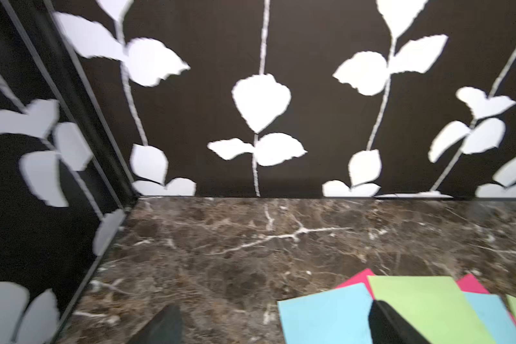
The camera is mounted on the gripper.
I can touch the blue sheet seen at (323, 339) with my fingertips by moving 7.1 cm right, 22.5 cm down and 11.8 cm forward.
